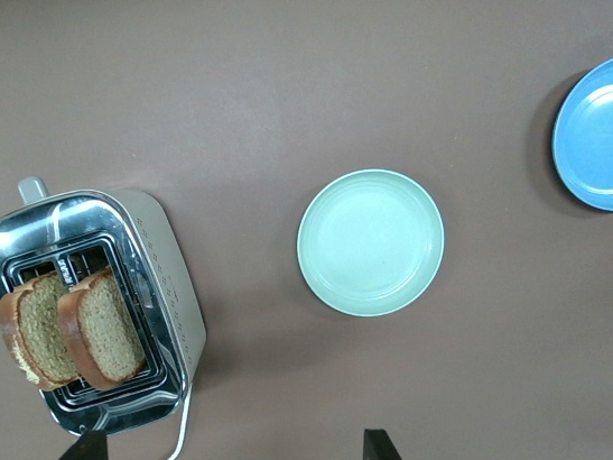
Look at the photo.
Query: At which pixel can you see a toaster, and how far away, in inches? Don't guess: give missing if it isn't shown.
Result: (167,281), 19 inches
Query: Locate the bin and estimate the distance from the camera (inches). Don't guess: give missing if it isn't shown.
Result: missing
